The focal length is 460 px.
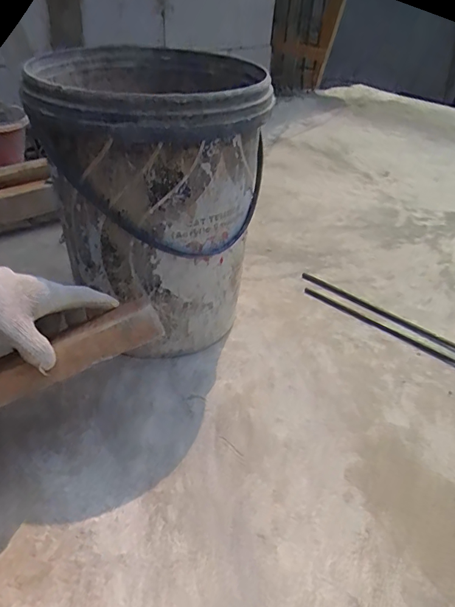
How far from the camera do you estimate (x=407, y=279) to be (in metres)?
0.96

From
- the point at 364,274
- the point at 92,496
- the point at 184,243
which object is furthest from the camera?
the point at 364,274

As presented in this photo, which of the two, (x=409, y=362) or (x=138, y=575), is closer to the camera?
(x=138, y=575)

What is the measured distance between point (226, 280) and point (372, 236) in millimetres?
554

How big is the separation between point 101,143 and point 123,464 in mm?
374

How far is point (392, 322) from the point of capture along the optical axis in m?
0.81

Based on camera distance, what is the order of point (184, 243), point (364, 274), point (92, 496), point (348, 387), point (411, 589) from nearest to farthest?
1. point (411, 589)
2. point (92, 496)
3. point (184, 243)
4. point (348, 387)
5. point (364, 274)

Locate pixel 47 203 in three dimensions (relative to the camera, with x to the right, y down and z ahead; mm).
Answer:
(-367, -204, 941)

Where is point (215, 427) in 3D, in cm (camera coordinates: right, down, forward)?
(-1.6, 16.5, 61.4)

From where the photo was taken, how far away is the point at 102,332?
1.646ft

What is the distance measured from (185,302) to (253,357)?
5.98 inches

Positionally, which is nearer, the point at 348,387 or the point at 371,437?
the point at 371,437

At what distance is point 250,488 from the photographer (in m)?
0.55

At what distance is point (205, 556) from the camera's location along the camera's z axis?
18.95 inches

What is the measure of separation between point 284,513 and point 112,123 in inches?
18.30

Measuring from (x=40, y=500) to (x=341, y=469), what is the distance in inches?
13.91

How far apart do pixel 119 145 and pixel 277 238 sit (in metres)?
0.60

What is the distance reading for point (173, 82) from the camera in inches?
30.32

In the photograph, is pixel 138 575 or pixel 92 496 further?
pixel 92 496

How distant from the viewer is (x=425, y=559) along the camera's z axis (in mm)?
483

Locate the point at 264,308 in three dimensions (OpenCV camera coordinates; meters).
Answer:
(0.066, 0.008, 0.831)

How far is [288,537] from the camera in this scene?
49.9 cm

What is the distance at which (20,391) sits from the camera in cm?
49.0
